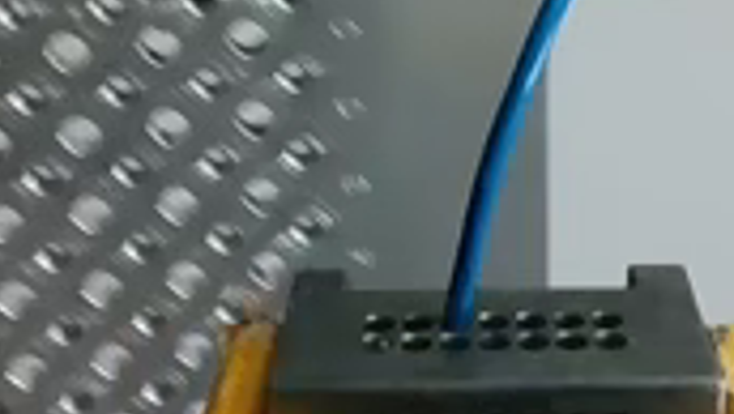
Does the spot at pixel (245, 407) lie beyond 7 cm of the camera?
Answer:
Yes.
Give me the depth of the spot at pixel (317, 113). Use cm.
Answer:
31.0
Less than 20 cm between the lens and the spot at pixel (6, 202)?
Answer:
No.
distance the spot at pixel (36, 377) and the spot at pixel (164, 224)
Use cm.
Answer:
5.2
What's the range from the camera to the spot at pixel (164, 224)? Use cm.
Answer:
31.5
